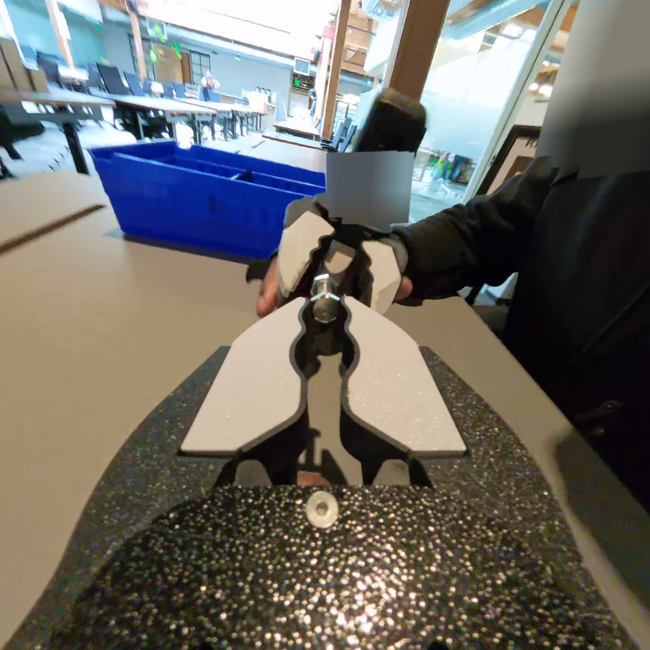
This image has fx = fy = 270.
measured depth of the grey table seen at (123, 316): 25.7 cm.
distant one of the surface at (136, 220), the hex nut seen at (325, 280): The surface at (136, 220).
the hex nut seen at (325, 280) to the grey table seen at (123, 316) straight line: 22.1 cm.
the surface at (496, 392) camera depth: 26.6 cm.
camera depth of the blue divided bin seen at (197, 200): 35.2 cm.
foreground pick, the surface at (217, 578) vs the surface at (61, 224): The surface at (217, 578).
